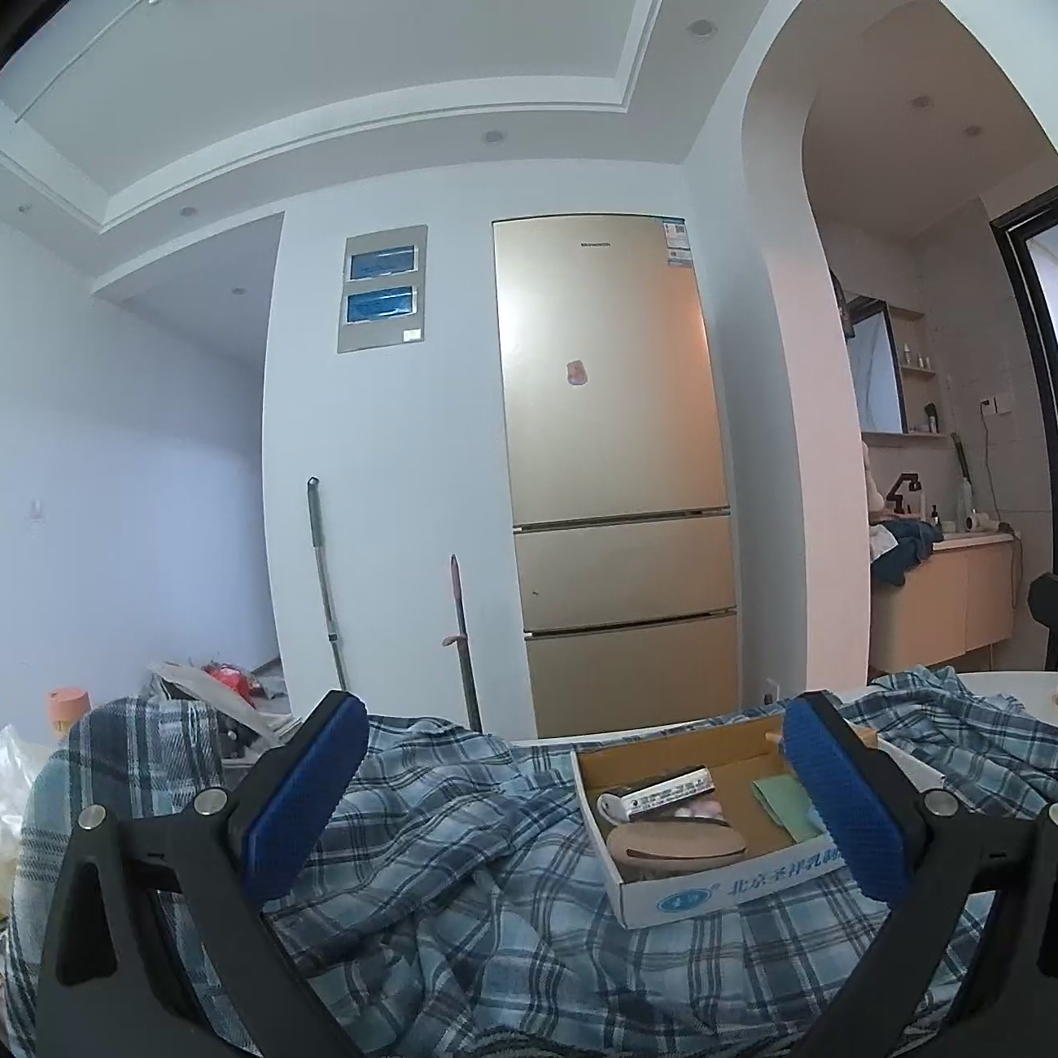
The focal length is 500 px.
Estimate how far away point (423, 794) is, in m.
0.361
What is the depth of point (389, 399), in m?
1.584
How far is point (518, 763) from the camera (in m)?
0.455
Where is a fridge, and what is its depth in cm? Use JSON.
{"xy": [610, 405], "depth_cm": 114.4}
